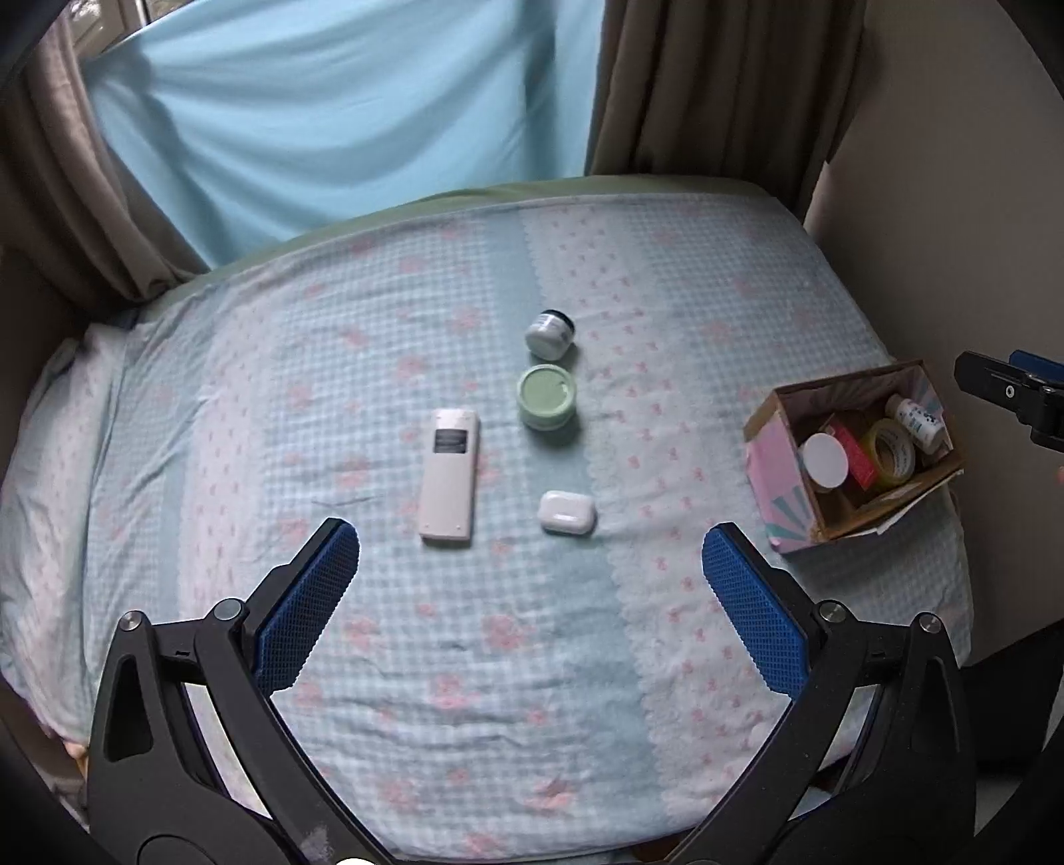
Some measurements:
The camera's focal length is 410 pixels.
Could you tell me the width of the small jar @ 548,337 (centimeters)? 5.4 centimeters
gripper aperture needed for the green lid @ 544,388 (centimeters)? 6.5 centimeters
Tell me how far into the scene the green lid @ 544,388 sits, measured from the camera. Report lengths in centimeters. 47.1 centimeters
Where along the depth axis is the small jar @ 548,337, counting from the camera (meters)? 0.497 meters
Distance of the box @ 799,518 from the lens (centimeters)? 35.0 centimeters
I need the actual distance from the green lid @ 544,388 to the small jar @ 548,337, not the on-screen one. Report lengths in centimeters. 6.9 centimeters
